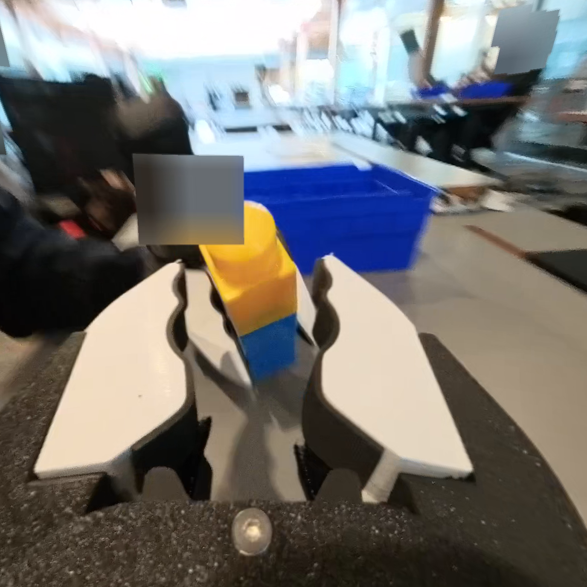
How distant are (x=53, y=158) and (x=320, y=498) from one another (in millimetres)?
1458

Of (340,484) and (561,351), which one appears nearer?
(340,484)

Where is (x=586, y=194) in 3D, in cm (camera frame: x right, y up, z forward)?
(256.3, 87.9, 342.0)

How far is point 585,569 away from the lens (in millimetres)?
53

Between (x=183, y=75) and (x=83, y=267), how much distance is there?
5700mm

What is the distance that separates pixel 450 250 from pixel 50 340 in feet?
1.693

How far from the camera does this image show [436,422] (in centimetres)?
7.1

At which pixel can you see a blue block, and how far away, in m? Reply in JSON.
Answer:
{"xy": [270, 346], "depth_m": 0.179}

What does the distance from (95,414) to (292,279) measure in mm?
89

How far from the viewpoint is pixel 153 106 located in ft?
0.614

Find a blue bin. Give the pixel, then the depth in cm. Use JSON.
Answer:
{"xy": [339, 222], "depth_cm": 40.7}

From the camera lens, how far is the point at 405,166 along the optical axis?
930 mm

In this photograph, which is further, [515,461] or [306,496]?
[306,496]

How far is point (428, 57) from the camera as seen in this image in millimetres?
4707

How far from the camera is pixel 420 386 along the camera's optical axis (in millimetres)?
79

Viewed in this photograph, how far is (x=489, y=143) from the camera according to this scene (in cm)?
339.2

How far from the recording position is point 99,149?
48.53 inches

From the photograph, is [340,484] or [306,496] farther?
[306,496]

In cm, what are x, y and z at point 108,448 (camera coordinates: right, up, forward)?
(-3.4, -2.8, 5.9)
